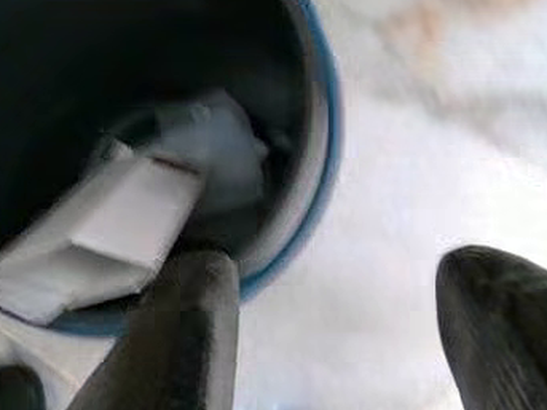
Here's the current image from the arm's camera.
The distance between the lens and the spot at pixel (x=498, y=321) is 7.6 centimeters.
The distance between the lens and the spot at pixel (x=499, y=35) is 69.5 centimeters.
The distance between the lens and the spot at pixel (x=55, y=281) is 40.6 centimeters.
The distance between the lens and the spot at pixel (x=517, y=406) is 7.0 centimeters.
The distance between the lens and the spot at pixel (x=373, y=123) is 68.5 centimeters.
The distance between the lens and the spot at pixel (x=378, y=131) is 68.4 centimeters.
